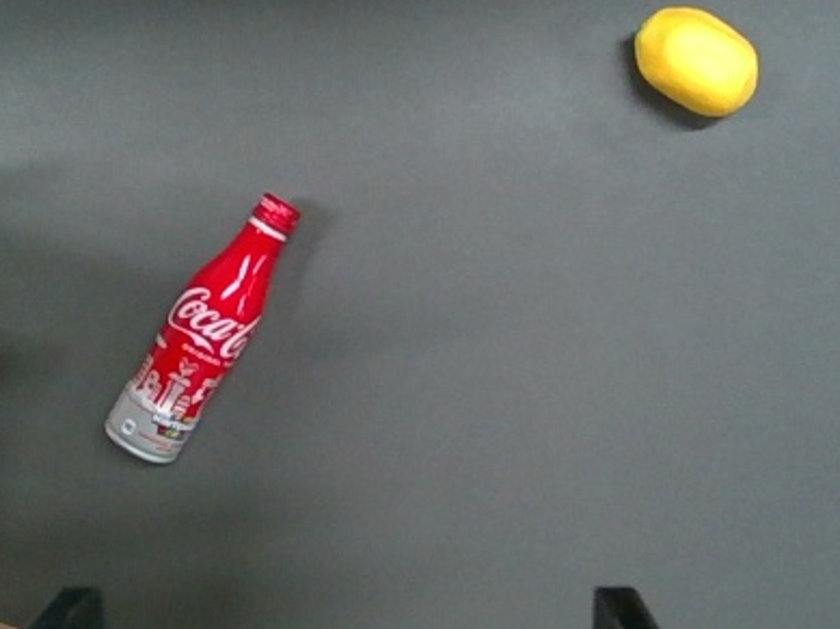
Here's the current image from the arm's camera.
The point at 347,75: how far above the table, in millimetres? roughly 0 mm
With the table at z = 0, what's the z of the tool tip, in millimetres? roughly 424 mm
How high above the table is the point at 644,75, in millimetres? roughly 19 mm
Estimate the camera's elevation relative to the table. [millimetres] roughly 572 mm
